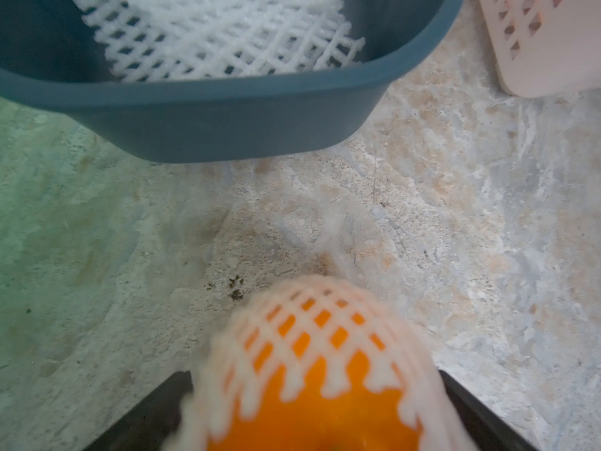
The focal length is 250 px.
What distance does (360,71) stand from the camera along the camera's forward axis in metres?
0.071

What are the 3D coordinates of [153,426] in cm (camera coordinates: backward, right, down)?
(-7.1, -4.1, 5.3)

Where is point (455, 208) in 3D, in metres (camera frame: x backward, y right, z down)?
(-0.131, 0.083, -0.008)

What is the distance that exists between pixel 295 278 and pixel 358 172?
60mm

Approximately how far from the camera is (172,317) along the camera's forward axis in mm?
116

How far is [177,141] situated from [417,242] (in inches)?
4.59

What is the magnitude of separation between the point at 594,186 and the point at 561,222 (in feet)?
0.099

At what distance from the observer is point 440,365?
119mm

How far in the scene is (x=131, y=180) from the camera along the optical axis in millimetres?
124

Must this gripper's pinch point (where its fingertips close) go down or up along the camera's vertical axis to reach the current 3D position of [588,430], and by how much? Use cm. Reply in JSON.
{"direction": "down", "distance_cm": 4.3}

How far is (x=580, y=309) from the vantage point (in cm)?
12.7

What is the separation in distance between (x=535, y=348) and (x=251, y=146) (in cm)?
16.8

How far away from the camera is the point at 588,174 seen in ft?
0.452

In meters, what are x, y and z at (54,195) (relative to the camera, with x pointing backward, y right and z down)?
(-0.122, -0.113, -0.013)

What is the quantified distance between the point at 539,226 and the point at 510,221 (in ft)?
0.057

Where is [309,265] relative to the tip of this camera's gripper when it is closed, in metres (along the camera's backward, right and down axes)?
(-0.030, 0.000, -0.035)

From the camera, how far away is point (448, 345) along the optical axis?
0.121 m

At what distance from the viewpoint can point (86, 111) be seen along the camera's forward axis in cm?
6.8

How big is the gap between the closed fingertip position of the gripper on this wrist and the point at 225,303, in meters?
0.050

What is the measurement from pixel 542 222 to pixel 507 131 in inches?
2.01

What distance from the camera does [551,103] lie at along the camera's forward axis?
0.465ft

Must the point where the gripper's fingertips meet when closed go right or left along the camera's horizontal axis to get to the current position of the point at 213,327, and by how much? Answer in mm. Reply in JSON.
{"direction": "left", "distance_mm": 44}
